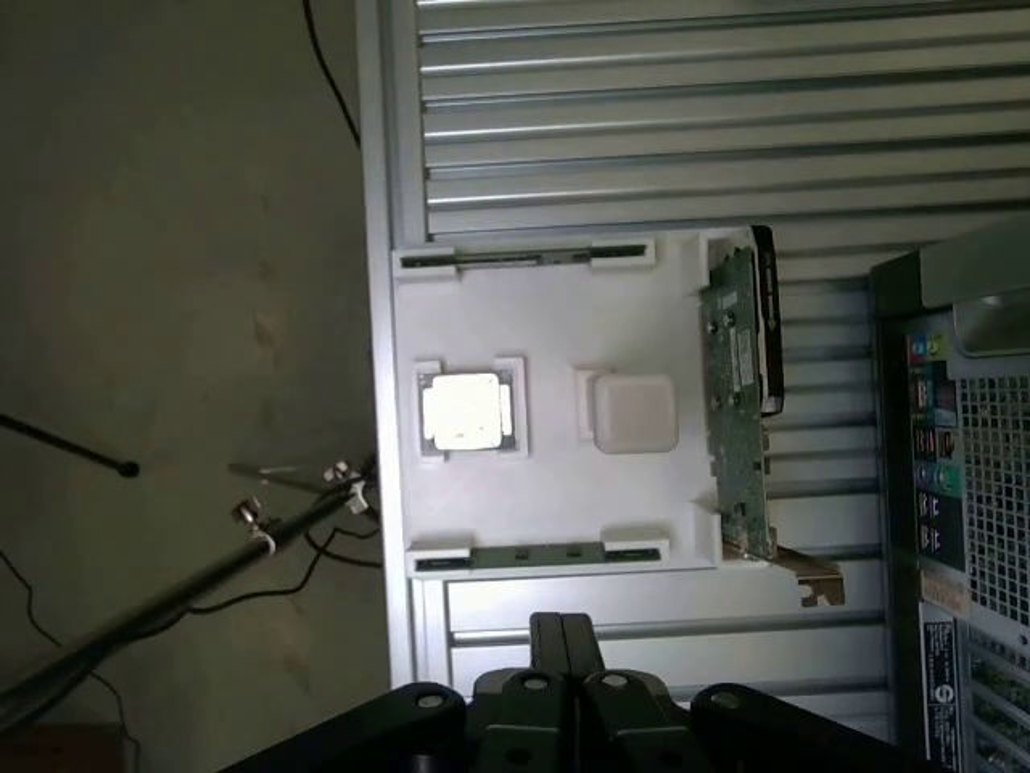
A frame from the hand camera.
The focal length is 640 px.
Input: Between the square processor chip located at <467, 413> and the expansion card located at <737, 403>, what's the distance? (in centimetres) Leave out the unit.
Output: 14.4
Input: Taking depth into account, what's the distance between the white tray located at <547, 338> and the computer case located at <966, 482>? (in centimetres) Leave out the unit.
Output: 22.6
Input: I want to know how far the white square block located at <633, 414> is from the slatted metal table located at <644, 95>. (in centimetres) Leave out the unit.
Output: 24.2
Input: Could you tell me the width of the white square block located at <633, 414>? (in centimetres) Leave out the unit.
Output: 3.0
